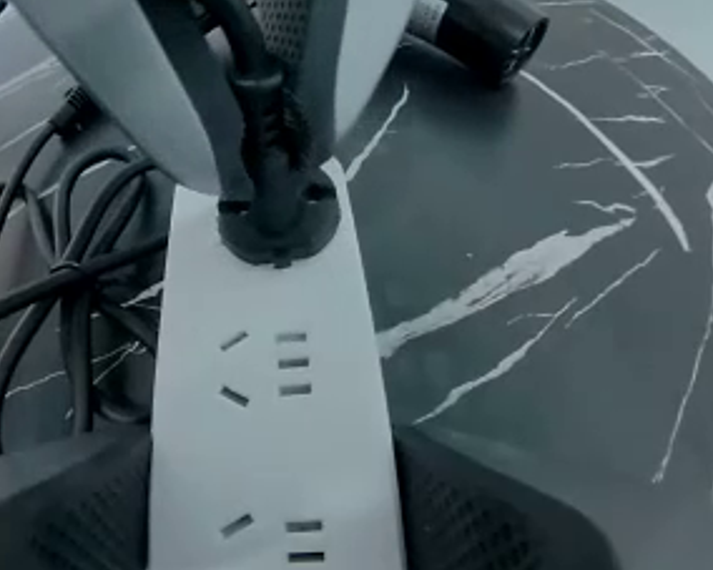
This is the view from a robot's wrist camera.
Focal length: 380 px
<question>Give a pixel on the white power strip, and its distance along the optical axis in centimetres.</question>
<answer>[267, 468], 8.3 cm</answer>
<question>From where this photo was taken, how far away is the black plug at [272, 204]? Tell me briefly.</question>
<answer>Looks like 8.6 cm.</answer>
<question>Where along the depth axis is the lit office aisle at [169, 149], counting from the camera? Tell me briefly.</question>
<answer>I can't tell, because I don't see any lit office aisle.</answer>
